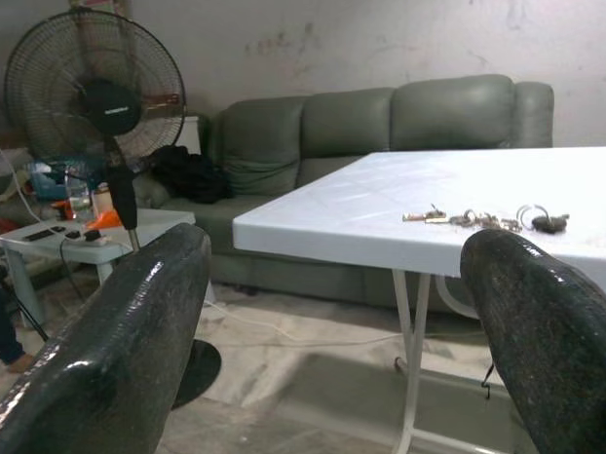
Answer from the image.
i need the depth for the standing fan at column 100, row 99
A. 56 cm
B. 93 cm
B
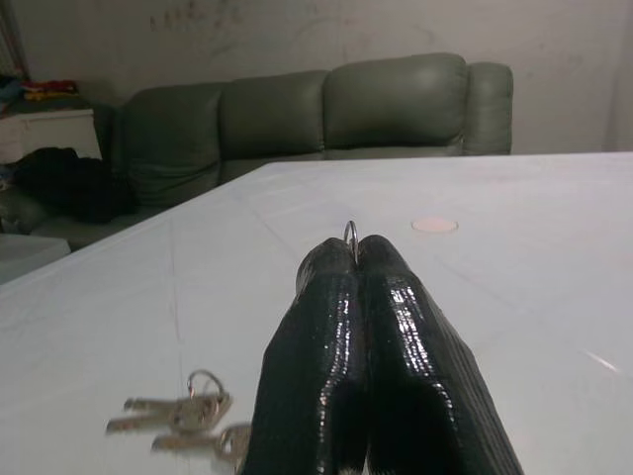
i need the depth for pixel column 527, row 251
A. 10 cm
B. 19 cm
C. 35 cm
C
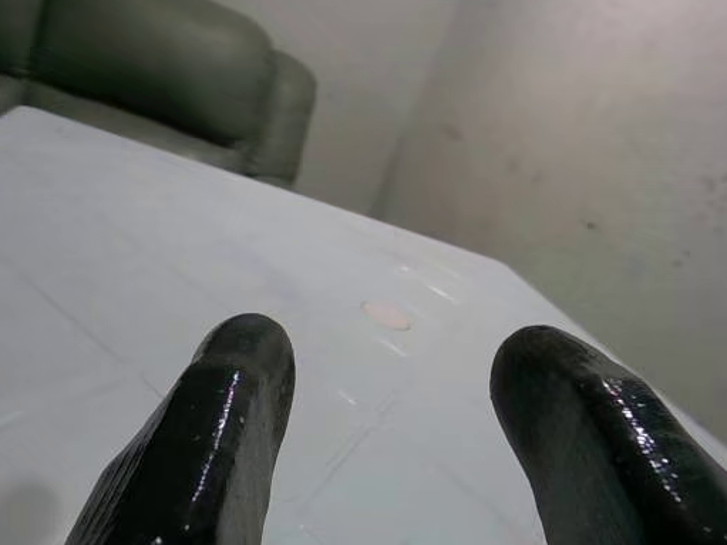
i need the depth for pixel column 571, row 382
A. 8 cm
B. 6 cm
A
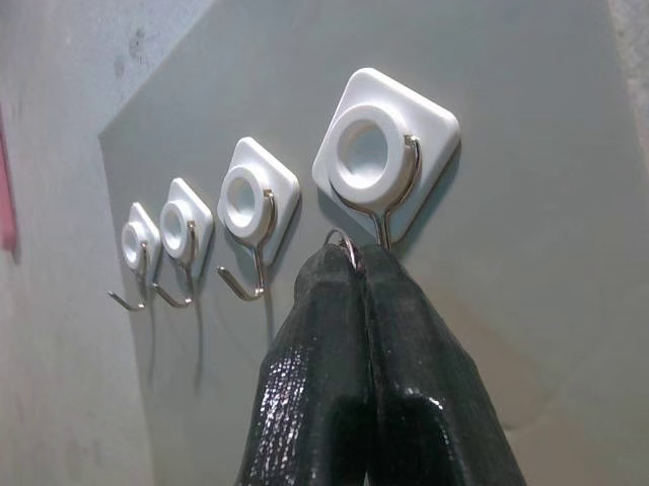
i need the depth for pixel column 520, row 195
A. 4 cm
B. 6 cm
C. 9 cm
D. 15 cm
C
